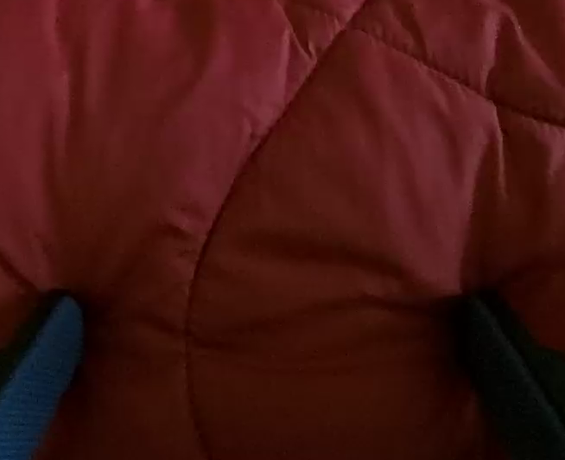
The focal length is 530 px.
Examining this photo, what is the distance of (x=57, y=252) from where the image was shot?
0.116 metres

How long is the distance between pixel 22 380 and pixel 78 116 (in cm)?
6.4

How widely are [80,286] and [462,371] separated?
84mm

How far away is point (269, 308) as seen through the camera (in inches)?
4.19

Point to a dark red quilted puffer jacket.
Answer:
(263,81)

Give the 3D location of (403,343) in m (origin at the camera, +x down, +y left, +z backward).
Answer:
(0.024, -0.025, -0.107)

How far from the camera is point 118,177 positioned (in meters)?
0.113

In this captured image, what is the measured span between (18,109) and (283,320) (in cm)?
8.1

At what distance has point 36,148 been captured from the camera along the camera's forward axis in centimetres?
11.8

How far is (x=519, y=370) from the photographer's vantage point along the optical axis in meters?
0.085

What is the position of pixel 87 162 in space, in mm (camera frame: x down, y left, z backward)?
(-14, 44, -115)

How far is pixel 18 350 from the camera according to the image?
0.086 m

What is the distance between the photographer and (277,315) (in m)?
0.107

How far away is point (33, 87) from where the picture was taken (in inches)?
4.73

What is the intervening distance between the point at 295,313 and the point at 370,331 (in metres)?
0.016
